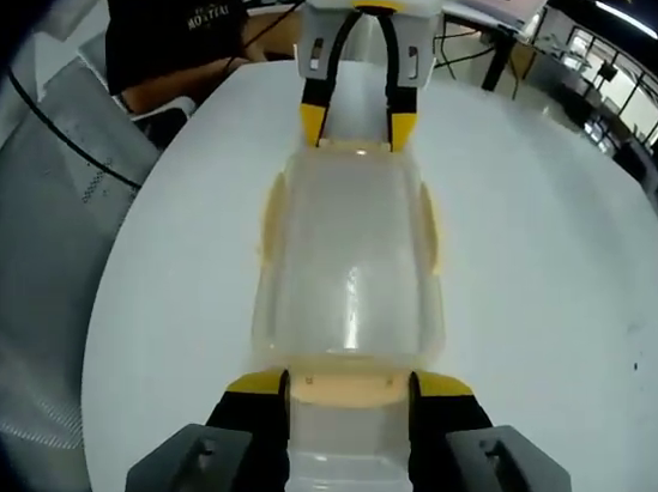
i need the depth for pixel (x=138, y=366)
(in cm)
The depth is 13.0 cm.
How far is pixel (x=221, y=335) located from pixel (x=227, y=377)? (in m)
Approximately 0.027 m.
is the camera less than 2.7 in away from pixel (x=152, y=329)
nope
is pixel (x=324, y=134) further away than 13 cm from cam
yep
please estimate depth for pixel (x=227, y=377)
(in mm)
About 132 mm from the camera.
